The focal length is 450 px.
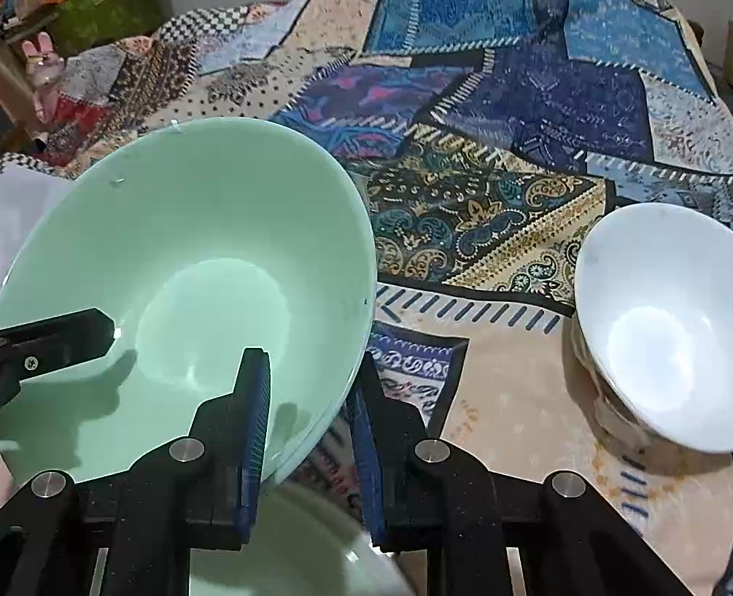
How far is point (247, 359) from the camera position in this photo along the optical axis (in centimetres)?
11.0

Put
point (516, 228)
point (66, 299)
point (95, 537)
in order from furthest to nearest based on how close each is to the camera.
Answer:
point (516, 228)
point (66, 299)
point (95, 537)

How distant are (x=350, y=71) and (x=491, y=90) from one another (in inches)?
7.91

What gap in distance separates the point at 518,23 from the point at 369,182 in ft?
1.281

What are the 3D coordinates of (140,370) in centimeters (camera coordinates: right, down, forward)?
(-8.9, 3.1, 16.3)

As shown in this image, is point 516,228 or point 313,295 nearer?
point 313,295

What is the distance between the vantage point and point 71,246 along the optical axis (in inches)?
6.10

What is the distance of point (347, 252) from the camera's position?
5.18 inches

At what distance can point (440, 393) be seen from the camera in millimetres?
216

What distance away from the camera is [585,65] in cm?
39.4

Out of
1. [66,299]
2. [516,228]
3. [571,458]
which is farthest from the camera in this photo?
[516,228]

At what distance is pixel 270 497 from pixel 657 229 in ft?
0.795

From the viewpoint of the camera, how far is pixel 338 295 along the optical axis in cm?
13.8

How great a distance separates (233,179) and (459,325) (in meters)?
0.142

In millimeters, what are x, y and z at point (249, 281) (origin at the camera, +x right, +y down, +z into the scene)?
(-45, -6, 169)

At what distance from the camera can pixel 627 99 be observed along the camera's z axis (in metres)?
0.360

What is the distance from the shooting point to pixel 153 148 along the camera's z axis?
15.5 centimetres

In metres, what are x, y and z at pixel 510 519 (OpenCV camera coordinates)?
(0.026, 0.038, 0.069)

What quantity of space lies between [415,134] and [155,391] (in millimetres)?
285

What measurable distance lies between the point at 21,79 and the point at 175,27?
92.1cm

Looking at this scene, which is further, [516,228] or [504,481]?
[516,228]

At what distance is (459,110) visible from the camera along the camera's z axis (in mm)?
355

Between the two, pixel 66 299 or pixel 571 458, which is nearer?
pixel 66 299
